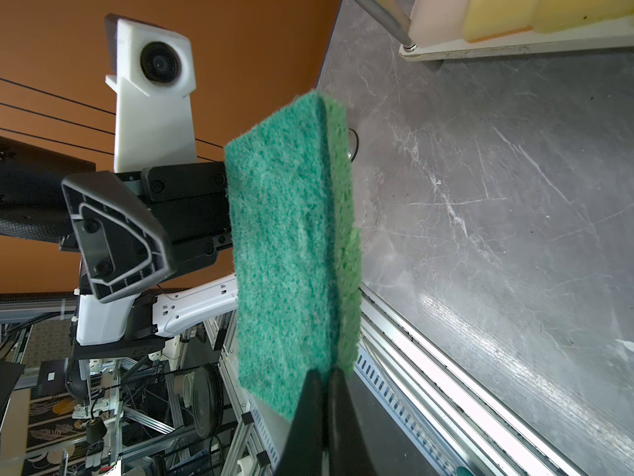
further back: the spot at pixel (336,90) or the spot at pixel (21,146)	The spot at pixel (336,90).
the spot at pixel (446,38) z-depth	31 cm.
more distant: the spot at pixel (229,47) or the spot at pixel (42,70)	The spot at pixel (229,47).
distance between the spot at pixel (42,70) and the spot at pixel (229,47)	32 cm.
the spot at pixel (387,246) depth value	45 cm.
